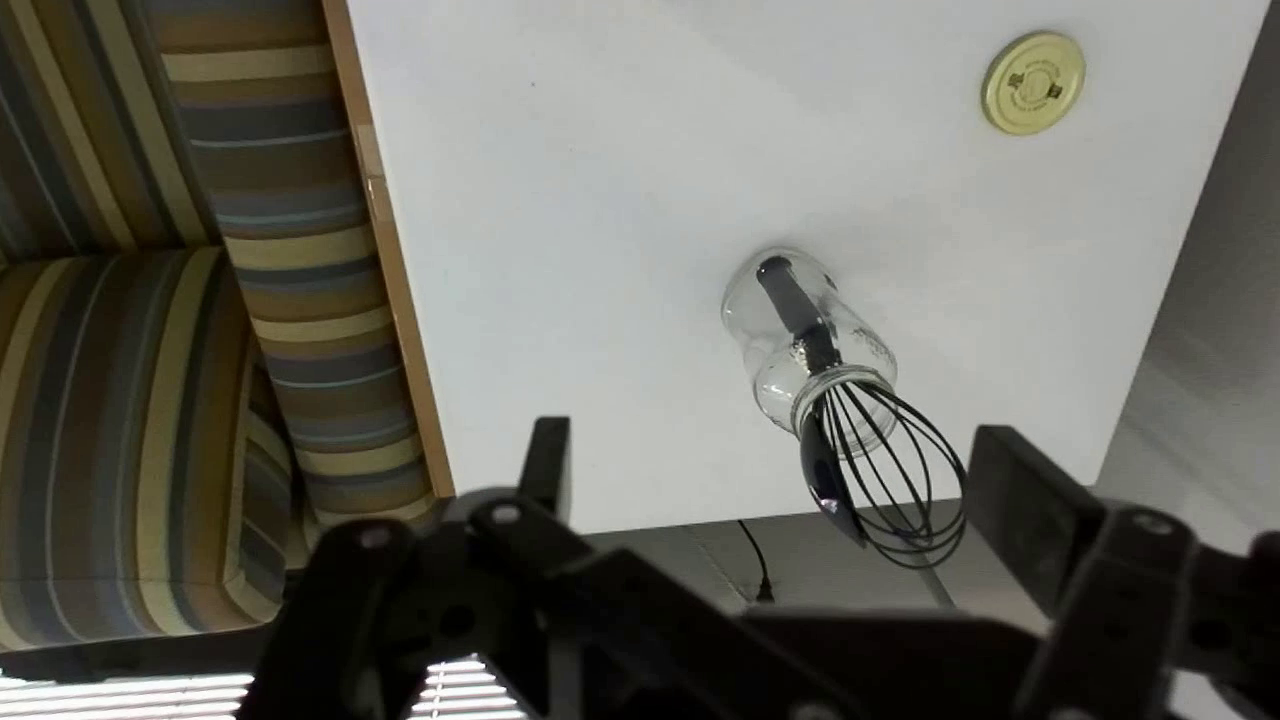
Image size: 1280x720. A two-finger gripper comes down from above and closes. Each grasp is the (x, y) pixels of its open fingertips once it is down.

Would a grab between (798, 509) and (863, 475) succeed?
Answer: Yes

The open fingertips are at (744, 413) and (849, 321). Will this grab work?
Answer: No

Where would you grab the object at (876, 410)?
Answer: [[811, 506], [930, 414]]

